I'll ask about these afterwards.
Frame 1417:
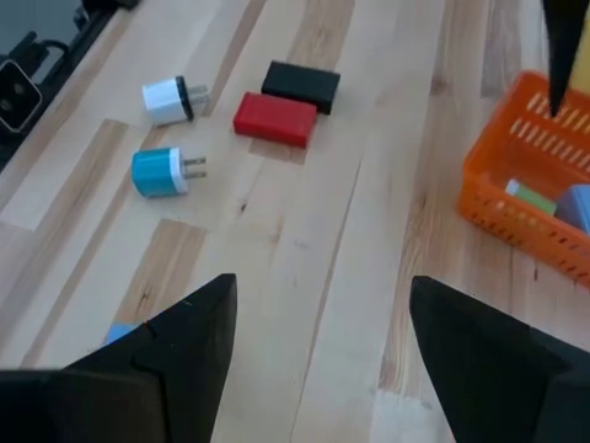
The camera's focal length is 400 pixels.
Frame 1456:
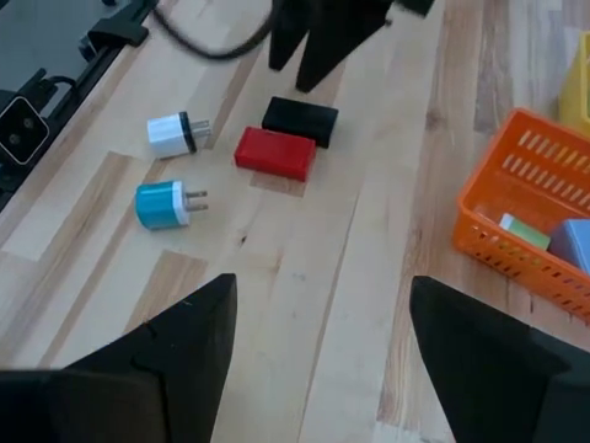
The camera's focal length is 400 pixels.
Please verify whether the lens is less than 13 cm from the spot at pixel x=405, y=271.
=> No.
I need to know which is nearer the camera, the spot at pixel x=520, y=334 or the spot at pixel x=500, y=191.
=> The spot at pixel x=520, y=334.
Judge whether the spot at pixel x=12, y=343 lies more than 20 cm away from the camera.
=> Yes.
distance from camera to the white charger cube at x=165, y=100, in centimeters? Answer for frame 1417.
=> 31.7 cm.
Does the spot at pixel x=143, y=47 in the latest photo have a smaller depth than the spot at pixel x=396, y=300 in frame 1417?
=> No.
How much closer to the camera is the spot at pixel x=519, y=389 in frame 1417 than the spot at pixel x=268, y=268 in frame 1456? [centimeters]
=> 23.4 cm.
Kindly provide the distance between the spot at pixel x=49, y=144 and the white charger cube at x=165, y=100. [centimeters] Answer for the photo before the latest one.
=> 10.7 cm.
